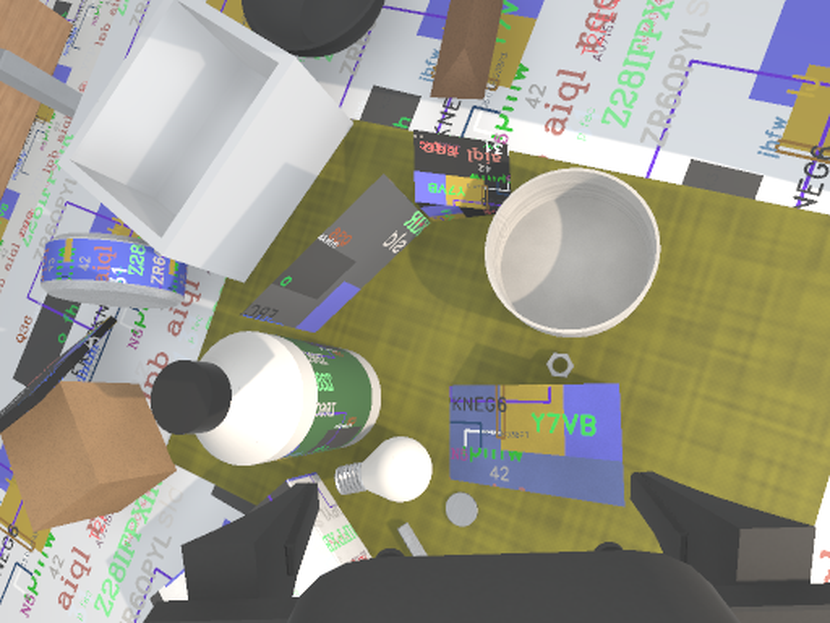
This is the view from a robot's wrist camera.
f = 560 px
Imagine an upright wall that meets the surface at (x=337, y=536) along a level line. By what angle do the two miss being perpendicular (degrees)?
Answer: Approximately 90 deg.
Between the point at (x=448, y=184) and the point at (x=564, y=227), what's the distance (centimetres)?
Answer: Approximately 7 cm.
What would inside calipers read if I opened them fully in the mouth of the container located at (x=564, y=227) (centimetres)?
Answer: Approximately 8 cm.
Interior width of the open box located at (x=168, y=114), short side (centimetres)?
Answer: Approximately 10 cm.
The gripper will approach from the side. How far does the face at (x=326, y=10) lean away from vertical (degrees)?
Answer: Approximately 90 deg.
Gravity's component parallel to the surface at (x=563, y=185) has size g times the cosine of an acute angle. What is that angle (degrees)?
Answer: Approximately 2 deg.
